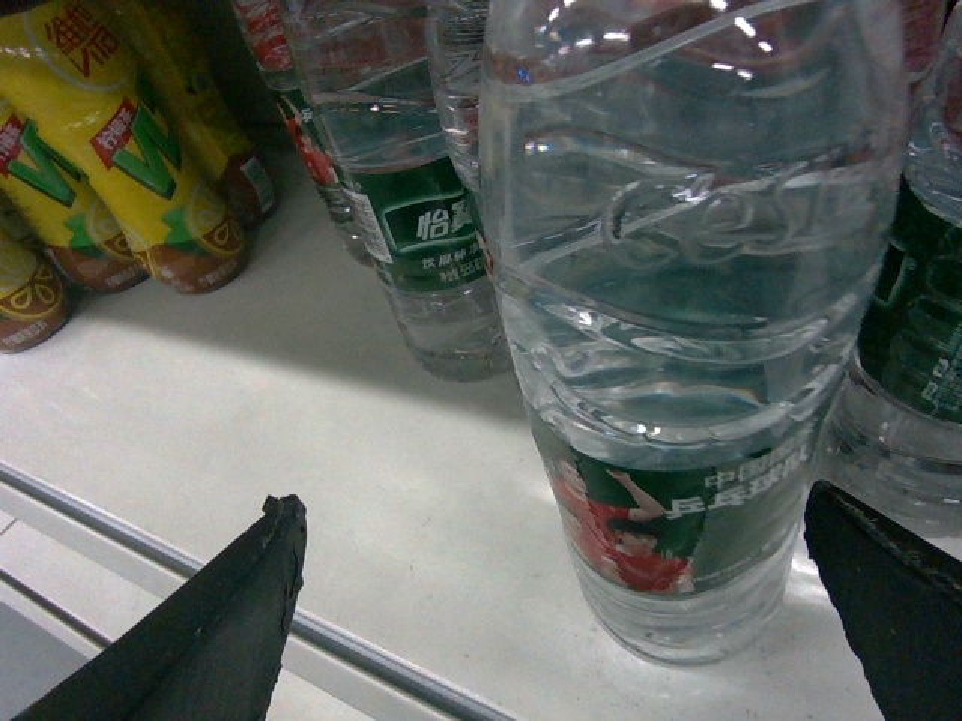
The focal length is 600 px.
[INFO] in-hand camera vertical offset from the gripper's centerline to the bottle @ 358,51: 6 cm up
[INFO] required lateral move for the bottle @ 358,51: Left
[INFO] tool tip to the bottle @ 358,51 along axis: 14 cm
